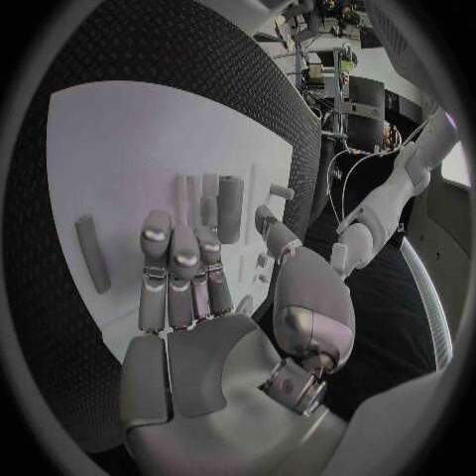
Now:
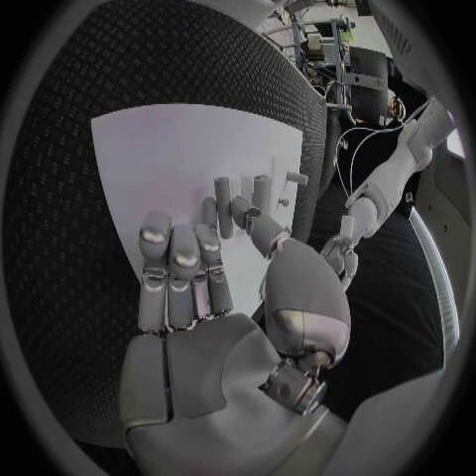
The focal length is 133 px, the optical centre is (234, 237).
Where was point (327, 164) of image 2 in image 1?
[320, 192]
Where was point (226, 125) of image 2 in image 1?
[197, 114]
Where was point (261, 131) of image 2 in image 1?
[242, 131]
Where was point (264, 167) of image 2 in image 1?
[244, 172]
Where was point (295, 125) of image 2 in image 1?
[286, 138]
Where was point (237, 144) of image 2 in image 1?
[209, 137]
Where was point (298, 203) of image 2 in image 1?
[287, 225]
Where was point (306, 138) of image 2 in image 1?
[299, 157]
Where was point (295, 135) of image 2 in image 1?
[284, 148]
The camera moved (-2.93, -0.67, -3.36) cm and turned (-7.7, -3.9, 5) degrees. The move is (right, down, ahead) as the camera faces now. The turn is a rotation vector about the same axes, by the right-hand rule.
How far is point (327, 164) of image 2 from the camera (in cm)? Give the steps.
In image 1: (320, 192)
Lens distortion: too large to triangulate
Depth ≈ 109.6 cm
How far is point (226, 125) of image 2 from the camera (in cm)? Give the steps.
In image 1: (197, 114)
Lens distortion: too large to triangulate
Depth ≈ 12.8 cm
